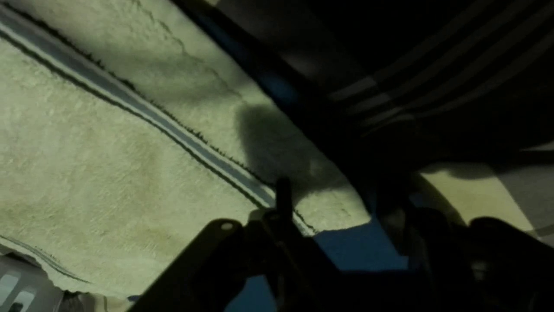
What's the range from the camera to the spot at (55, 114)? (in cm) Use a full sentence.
The spot at (55, 114) is at a depth of 14.9 cm.

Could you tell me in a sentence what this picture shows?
A dim close-up shows a dark gripper at the bottom edge, in front of a pale striped cloth on the left and dark fabric with lighter stripes on the right, with a patch of blue below.

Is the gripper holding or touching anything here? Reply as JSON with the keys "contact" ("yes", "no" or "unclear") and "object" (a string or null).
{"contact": "unclear", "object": null}

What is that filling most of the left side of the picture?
It is a pale, fuzzy cloth, rather like a towel, with a grey stripe edged in dark lines.

